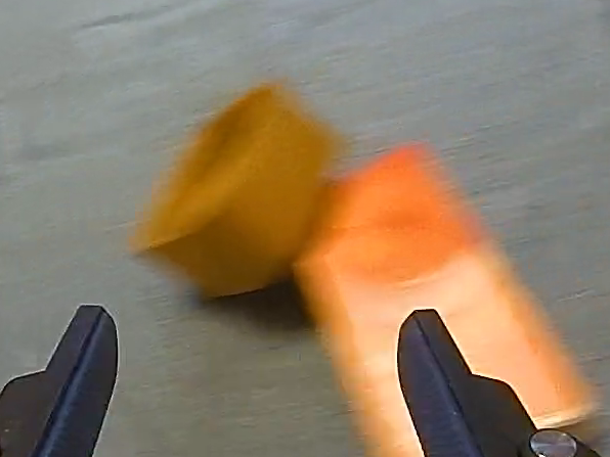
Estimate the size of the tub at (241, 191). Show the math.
Physical size ~ 6.7 cm
Opposite edges: (189, 282), (305, 107)
Size in the image = sqrt((305 - 189)**2 + (282 - 107)**2) = 210 px
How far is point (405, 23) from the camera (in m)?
0.280
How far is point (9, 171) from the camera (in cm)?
35.1
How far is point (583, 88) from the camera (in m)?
0.209
